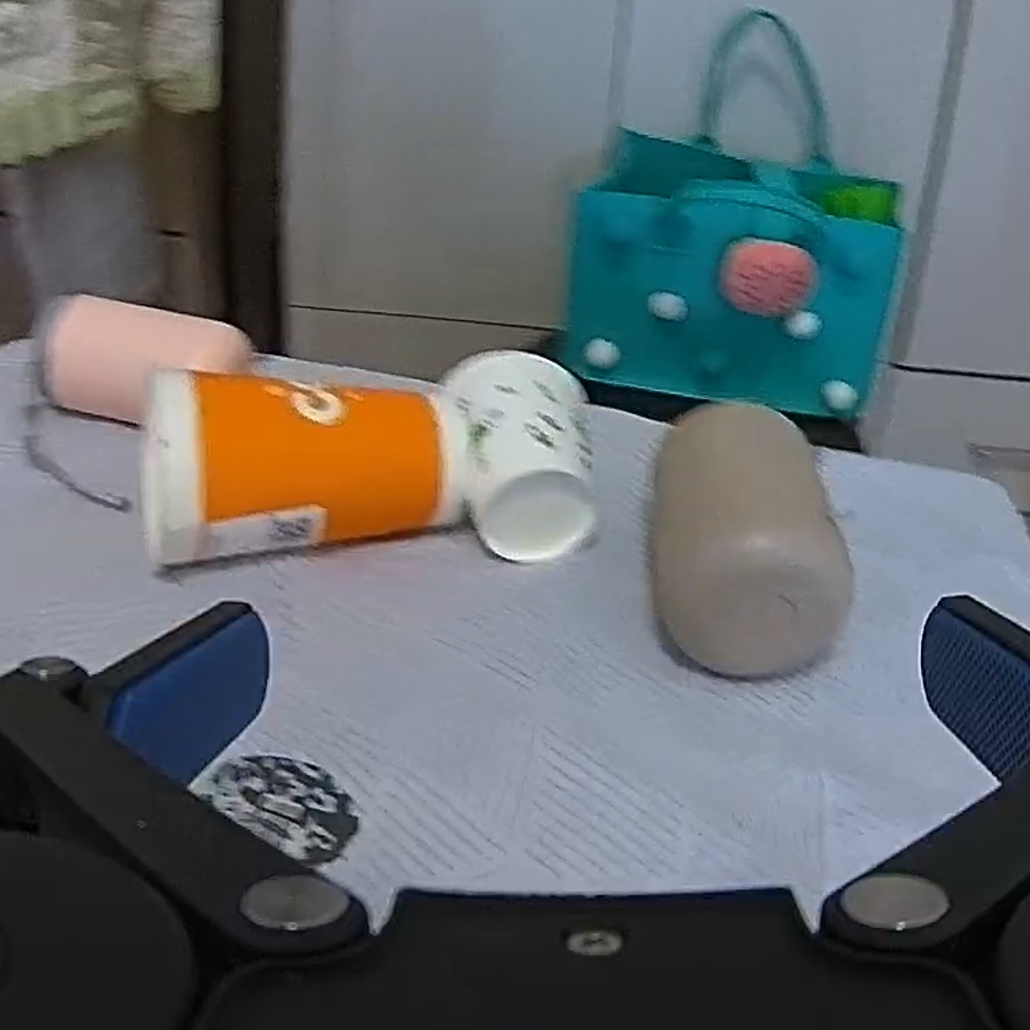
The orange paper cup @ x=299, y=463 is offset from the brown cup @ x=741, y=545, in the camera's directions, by 18 cm to the left, 3 cm up and 3 cm forward.
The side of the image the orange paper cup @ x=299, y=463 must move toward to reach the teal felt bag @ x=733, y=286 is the right.
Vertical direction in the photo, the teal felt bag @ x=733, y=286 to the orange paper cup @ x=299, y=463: down.
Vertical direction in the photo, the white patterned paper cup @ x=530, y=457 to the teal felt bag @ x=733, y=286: up.
